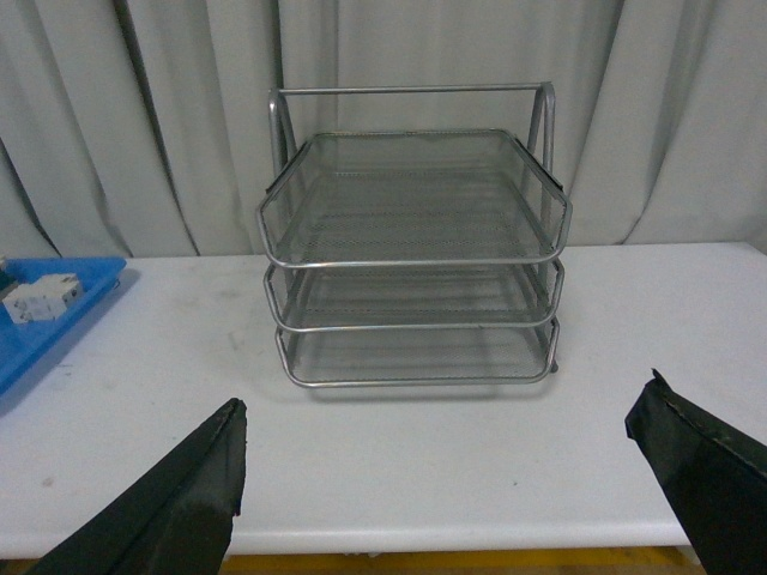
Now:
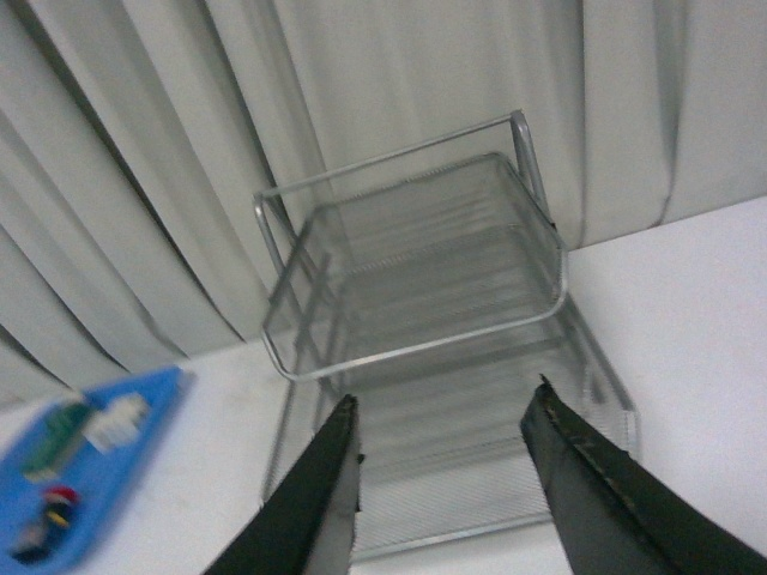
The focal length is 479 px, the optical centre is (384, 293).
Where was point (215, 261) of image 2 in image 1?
[199, 157]
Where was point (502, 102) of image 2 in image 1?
[524, 83]
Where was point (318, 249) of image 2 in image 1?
[311, 170]
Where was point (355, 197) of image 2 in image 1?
[360, 132]
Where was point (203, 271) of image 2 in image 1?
[183, 163]
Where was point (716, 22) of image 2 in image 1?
[721, 69]
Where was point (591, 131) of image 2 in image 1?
[592, 135]
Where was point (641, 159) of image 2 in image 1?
[625, 177]
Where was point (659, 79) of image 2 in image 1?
[661, 107]
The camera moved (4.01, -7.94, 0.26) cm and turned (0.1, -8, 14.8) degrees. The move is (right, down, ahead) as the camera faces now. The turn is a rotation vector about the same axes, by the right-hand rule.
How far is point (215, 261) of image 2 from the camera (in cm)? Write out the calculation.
Same point in image 1: (199, 157)
Lens distortion: small
Without the rotation = (199, 157) rotated by (-0.1, 8, -14.8) degrees = (245, 205)
Shift in y = 205 − 261 = -56 px
Pixels from centre = 205 − 293 = -88 px
Depth = (focal length × move down − pixels from centre × move ahead) / shift = (479 × (-7.94) − (-88) × 0.26) / (-56) = (-3803.26 − (-22.88)) / (-56) = -3780.38 / (-56) = 67.5 cm
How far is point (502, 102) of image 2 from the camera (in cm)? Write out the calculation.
Same point in image 1: (524, 83)
Lens distortion: small
Without the rotation = (524, 83) rotated by (-0.1, 8, -14.8) degrees = (537, 36)
Shift in y = 36 − 102 = -66 px
Pixels from centre = 36 − 293 = -257 px
Depth = (focal length × move down − pixels from centre × move ahead) / shift = (479 × (-7.94) − (-257) × 0.26) / (-66) = (-3803.26 − (-66.82)) / (-66) = -3736.44 / (-66) = 56.6 cm
